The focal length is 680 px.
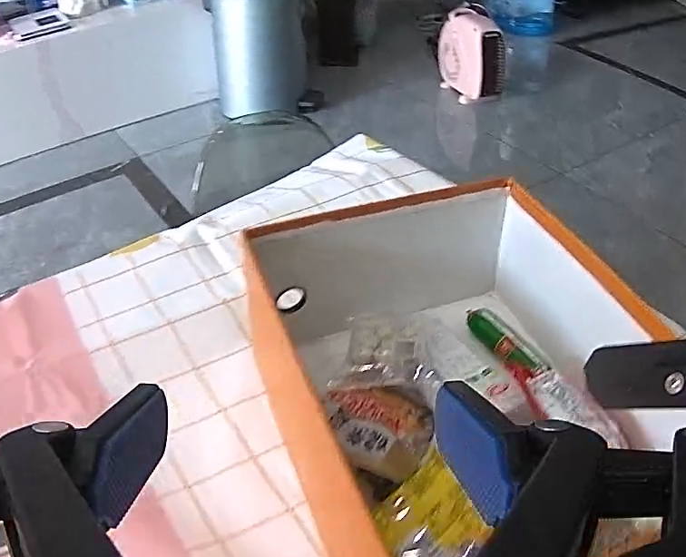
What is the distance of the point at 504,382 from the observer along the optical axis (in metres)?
0.45

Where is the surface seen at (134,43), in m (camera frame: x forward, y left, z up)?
(1.616, 0.536, 0.605)

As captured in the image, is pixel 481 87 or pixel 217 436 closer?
pixel 217 436

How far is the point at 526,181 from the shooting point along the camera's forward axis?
4.871ft

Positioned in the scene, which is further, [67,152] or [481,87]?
[481,87]

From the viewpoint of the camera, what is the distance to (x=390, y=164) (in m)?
0.72

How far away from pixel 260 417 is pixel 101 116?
1440 millimetres

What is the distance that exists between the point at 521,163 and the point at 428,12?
1096 mm

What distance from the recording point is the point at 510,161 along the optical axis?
156.3cm

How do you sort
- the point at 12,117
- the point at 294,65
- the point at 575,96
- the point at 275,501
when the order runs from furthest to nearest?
the point at 575,96, the point at 294,65, the point at 12,117, the point at 275,501

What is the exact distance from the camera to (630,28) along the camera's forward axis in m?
2.45

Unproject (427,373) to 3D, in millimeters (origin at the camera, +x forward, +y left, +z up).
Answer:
(434, -55, -62)

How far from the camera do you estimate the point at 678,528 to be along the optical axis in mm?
69

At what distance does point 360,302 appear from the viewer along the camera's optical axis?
1.653ft

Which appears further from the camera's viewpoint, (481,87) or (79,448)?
(481,87)

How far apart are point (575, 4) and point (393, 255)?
2.59 metres

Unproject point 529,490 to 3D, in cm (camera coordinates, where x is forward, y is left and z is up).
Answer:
(8.4, -2.5, -2.8)

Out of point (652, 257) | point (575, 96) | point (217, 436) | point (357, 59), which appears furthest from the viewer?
point (357, 59)

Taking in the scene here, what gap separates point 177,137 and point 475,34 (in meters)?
0.84

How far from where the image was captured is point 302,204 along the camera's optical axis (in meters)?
0.65

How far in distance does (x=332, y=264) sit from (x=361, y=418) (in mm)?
126

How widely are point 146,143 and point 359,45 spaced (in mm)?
831

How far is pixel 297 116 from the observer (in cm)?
175.2
